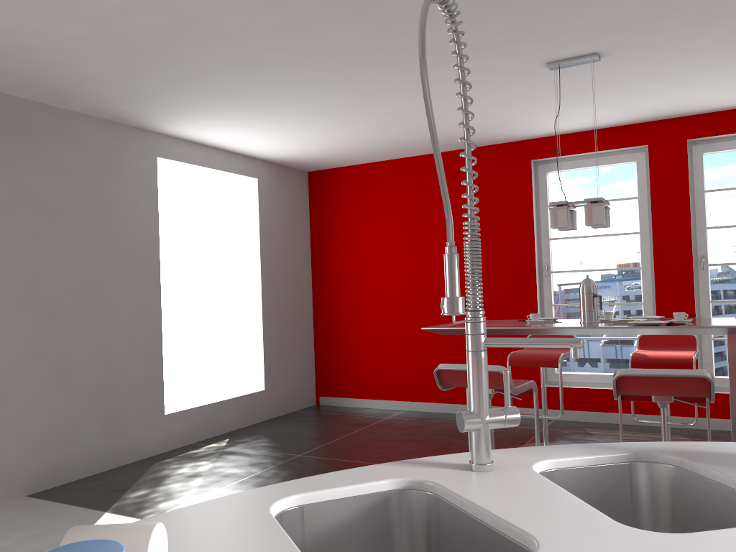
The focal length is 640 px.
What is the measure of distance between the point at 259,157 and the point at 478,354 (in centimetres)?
540

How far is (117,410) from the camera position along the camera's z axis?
188 inches

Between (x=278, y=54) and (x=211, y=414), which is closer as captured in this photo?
(x=278, y=54)

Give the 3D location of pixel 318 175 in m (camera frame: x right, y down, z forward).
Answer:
(-0.55, -1.11, 7.08)

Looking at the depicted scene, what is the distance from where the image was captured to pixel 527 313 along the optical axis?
19.5 ft

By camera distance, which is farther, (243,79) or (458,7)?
(243,79)

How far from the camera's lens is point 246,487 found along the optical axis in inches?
162

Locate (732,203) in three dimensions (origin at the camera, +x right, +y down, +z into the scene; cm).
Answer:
(301, -60, 527)

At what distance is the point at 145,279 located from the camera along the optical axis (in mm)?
5049

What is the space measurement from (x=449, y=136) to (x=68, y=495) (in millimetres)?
4109

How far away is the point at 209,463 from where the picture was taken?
4.76m

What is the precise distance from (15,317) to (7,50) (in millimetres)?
1659

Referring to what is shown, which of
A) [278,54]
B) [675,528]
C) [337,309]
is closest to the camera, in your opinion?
[675,528]

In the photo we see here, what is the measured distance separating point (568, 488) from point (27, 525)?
3.38 metres

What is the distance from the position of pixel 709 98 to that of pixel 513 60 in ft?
6.47

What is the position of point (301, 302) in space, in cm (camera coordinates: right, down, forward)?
(-72, 29, 693)

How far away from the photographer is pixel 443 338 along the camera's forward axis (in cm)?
636

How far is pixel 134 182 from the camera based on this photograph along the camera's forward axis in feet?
16.4

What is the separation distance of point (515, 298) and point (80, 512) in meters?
4.00

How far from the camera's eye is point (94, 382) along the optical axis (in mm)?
4598

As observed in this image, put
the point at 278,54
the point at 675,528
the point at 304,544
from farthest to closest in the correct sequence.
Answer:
the point at 278,54
the point at 675,528
the point at 304,544

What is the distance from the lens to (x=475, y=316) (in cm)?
125

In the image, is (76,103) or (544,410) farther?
(544,410)
